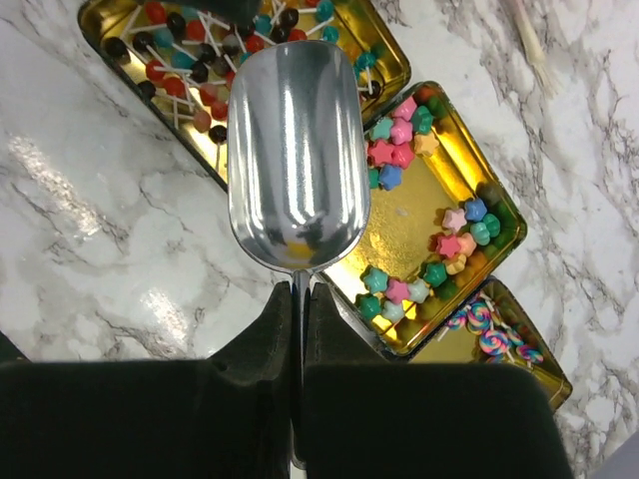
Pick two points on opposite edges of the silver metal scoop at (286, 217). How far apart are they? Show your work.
Actual span: about 4.2 cm
Endpoints: (231, 219), (368, 215)
Apparent span = sqrt((368 - 231)^2 + (219 - 215)^2) = 137 px
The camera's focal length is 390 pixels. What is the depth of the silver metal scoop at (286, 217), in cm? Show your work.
Depth = focal length * actual span / apparent span = 390 * 4.2 / 137 = 12.0 cm
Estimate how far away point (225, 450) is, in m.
0.044
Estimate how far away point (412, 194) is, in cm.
37.2
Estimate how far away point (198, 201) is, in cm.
32.3
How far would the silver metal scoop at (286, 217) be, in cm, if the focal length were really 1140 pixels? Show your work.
Depth = focal length * actual span / apparent span = 1140 * 4.2 / 137 = 34.9 cm
